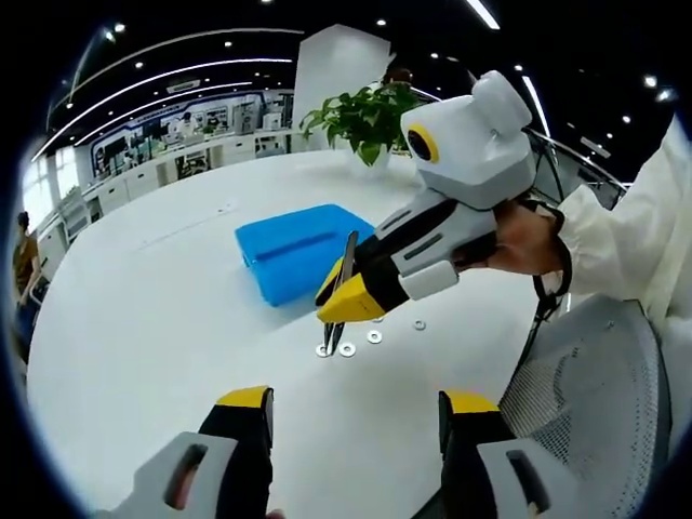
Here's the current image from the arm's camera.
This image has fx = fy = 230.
In camera coordinates, the surface at (191, 383) has a depth of 16.1 centimeters.
The distance of the surface at (191, 383) from the surface at (522, 171) is about 31.0 centimeters.
The camera's distance to the surface at (313, 316) comes out to 24.7 centimeters.
Checking the surface at (248, 102) against the surface at (234, 353), the one with less depth is the surface at (234, 353).
For the surface at (522, 171) versus the surface at (349, 338), the deeper object is the surface at (349, 338).
